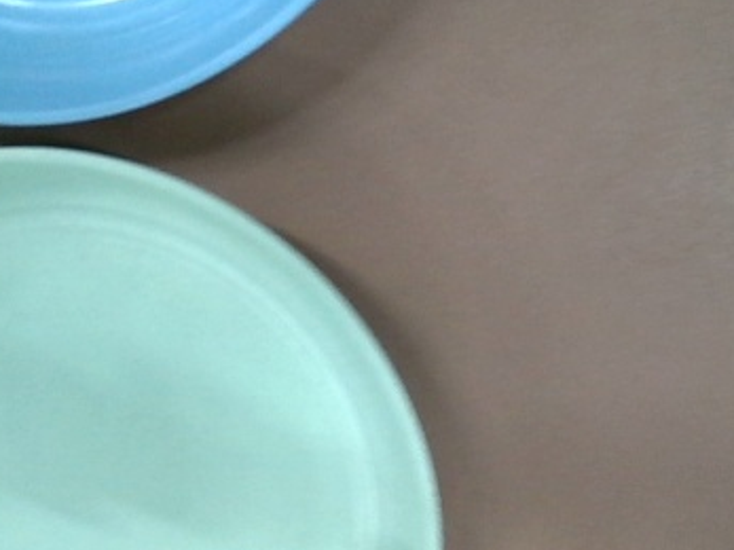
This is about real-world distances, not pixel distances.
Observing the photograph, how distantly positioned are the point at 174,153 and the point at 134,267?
3.1 centimetres

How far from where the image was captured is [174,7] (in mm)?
198

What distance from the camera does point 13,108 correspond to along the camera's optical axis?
7.43 inches

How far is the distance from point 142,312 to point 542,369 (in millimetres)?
106

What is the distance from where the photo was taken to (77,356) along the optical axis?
218 mm

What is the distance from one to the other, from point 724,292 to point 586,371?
0.038 metres

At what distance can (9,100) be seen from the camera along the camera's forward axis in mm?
190

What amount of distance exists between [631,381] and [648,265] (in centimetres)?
3.0

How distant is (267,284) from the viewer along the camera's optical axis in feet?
0.661

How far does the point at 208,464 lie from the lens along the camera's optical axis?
8.64 inches

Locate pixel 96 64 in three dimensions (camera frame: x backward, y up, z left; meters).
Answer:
(-0.194, 0.049, 0.064)

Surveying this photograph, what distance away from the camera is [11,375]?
0.722ft

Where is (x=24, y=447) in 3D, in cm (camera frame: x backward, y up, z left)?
(-22.3, -4.9, 9.7)

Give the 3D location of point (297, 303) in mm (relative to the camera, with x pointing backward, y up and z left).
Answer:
(-199, -7, 17)

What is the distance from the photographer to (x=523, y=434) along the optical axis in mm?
219

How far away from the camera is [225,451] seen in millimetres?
219

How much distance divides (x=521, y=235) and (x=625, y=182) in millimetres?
28

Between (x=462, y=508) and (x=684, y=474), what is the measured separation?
0.059m
